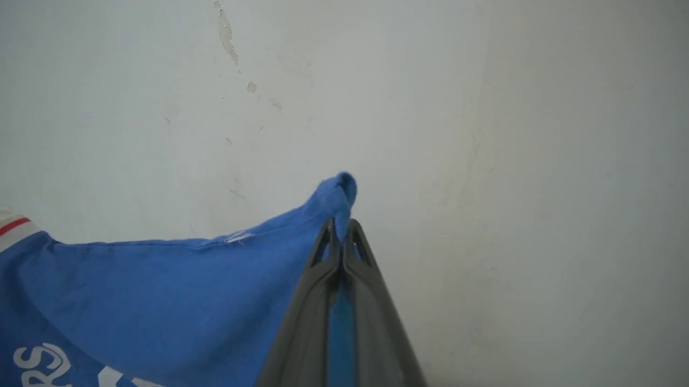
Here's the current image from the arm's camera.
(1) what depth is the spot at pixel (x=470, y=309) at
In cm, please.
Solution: Measured from the camera, the spot at pixel (x=470, y=309) is 44.4 cm away.
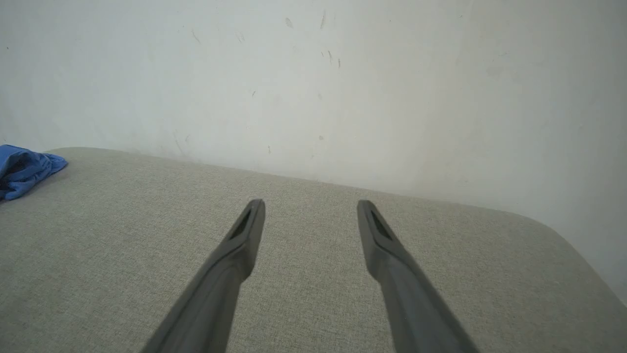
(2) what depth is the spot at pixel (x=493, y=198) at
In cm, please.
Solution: Measured from the camera, the spot at pixel (x=493, y=198) is 49.9 cm away.
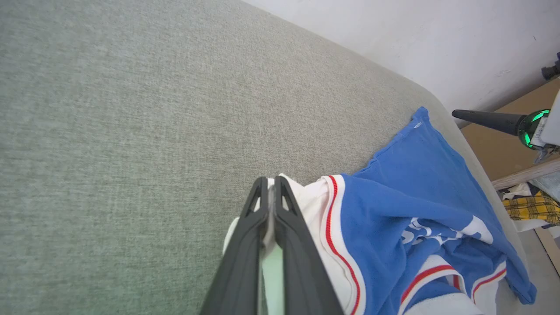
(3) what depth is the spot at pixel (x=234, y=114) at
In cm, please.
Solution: Measured from the camera, the spot at pixel (x=234, y=114) is 17.2 cm away.
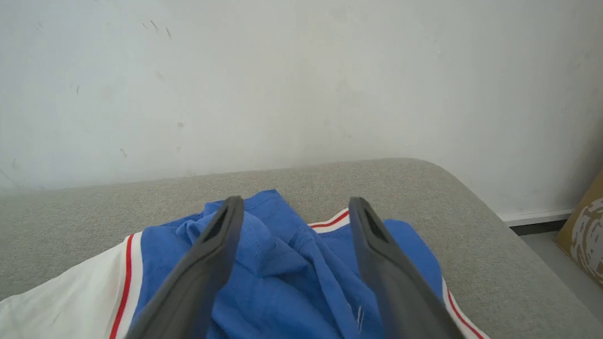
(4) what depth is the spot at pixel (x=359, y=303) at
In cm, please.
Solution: Measured from the camera, the spot at pixel (x=359, y=303) is 20.4 cm away.
